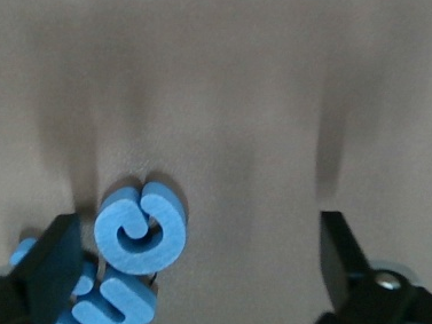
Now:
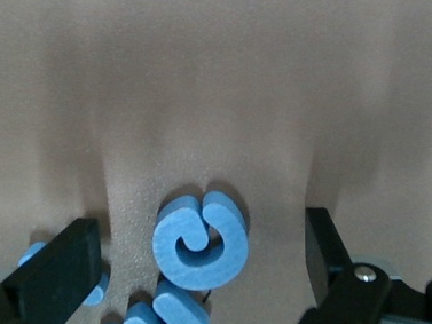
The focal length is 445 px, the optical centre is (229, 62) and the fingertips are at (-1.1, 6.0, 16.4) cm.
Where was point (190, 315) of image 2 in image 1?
[136, 297]
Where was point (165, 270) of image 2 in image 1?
[109, 258]
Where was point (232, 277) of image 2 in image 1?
[172, 261]
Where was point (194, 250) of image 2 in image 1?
[134, 238]
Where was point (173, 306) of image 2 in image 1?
[119, 289]
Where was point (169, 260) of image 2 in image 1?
[111, 248]
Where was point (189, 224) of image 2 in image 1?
[128, 214]
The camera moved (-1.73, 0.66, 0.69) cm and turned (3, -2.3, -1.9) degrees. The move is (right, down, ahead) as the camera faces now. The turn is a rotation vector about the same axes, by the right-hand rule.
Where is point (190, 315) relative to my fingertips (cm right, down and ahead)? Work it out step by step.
In image 1: (136, 297)
Lens distortion: small
Without the rotation = (136, 297) rotated by (-3, 2.3, 1.9) degrees = (144, 323)
Shift in x = 144 - 190 = -46 px
Pixels from centre = 144 - 229 = -85 px
Depth = (focal length * move right - pixels from centre * move ahead) / shift = (445 * (-1.73) - (-85) * 0.69) / (-46) = (-769.85 - (-58.65)) / (-46) = -711.2 / (-46) = 15.5 cm
Right of the camera = (x - centre x) * depth / focal length = (190 - 229) * 15.5 / 445 = -1.4 cm
Down from the camera = (y - centre y) * depth / focal length = (315 - 62) * 15.5 / 445 = 8.8 cm
Offset = (right, down, depth) - fingertips = (-1.4, 8.8, 15.5) - (-1.1, 6.0, 16.4) = (-0.3, 2.8, -0.9) cm
Between the fingers? no
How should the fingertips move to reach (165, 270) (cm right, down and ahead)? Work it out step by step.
In image 1: (109, 258)
Lens distortion: small
Without the rotation = (109, 258) rotated by (-3, 2.3, 1.9) degrees = (118, 280)
Shift in x = 118 - 165 = -47 px
Pixels from centre = 118 - 229 = -111 px
Depth = (focal length * move right - pixels from centre * move ahead) / shift = (445 * (-1.73) - (-111) * 0.69) / (-47) = (-769.85 - (-76.59)) / (-47) = -693.26 / (-47) = 14.8 cm
Right of the camera = (x - centre x) * depth / focal length = (165 - 229) * 14.8 / 445 = -2.1 cm
Down from the camera = (y - centre y) * depth / focal length = (270 - 62) * 14.8 / 445 = 6.9 cm
Offset = (right, down, depth) - fingertips = (-2.1, 6.9, 14.8) - (-1.1, 6.0, 16.4) = (-1.0, 0.9, -1.6) cm
Between the fingers? yes
